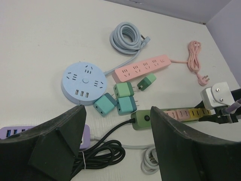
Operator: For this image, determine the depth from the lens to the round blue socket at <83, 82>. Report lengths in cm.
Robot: 35.5
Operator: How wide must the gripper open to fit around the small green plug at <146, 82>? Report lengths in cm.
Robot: 2.7
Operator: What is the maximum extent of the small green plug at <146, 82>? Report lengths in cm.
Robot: 6.3
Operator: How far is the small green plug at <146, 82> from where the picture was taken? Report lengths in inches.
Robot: 16.5
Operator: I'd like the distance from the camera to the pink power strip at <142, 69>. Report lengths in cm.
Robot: 45.3
